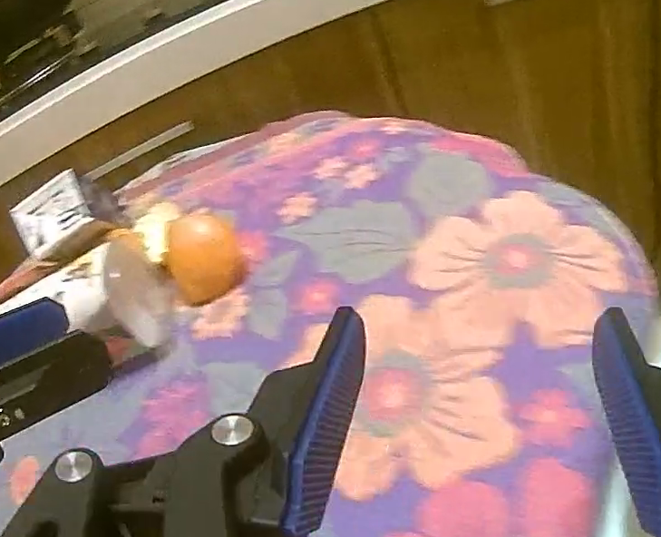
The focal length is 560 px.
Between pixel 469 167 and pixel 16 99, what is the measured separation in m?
0.65

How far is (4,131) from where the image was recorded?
0.54 meters

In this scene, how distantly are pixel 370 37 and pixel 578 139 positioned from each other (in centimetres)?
33.7

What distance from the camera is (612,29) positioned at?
0.61 m

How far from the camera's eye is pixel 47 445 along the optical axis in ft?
1.06

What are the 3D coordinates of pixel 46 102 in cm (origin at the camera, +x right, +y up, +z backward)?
(-33.3, 16.7, -55.7)

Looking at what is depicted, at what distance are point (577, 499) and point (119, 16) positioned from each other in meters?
1.15

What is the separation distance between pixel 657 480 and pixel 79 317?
0.31 meters

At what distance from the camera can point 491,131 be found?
67.4 cm

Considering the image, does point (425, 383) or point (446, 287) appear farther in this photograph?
point (446, 287)

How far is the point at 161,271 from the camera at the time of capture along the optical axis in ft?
1.23

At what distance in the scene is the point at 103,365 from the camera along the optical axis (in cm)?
15.4

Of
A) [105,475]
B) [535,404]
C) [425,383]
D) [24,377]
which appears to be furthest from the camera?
[425,383]

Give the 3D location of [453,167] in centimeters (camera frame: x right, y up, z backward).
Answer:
(8.0, 6.6, -35.4)

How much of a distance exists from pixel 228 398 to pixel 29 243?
0.581ft

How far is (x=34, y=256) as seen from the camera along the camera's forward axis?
341mm

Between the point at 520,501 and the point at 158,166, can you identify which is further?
the point at 158,166

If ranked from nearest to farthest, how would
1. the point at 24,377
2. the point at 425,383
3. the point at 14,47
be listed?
the point at 24,377
the point at 425,383
the point at 14,47

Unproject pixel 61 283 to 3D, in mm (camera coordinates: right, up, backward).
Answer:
(-172, -15, -324)

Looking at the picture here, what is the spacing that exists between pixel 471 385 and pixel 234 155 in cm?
35.2

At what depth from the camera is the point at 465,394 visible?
9.13 inches

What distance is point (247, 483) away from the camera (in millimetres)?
79

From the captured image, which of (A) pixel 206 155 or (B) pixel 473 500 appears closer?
(B) pixel 473 500
